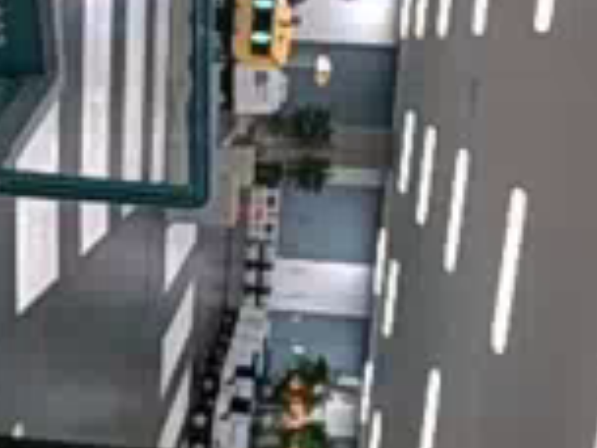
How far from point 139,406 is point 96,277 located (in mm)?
1908

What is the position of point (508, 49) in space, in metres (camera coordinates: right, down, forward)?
(1.678, -1.421, 7.270)

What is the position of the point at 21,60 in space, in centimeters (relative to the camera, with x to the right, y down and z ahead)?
(-17.3, -10.2, 51.6)

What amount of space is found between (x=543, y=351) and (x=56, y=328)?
3286 millimetres

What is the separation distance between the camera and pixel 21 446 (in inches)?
108.58

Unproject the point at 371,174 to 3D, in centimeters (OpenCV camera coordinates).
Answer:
(90.7, -63.6, 1142.6)

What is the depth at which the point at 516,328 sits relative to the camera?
632.5 centimetres

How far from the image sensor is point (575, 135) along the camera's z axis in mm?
5423

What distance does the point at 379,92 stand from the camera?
445.28 inches

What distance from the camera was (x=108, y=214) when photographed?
4633 mm

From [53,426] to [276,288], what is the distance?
7.846 m

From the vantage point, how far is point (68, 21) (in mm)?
3573

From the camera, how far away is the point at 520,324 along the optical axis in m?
6.260

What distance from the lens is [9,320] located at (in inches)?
122.06

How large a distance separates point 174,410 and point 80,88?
4.722 meters

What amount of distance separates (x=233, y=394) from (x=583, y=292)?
5675 millimetres

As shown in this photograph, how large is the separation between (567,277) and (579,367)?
0.602 m

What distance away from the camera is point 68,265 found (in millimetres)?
3848
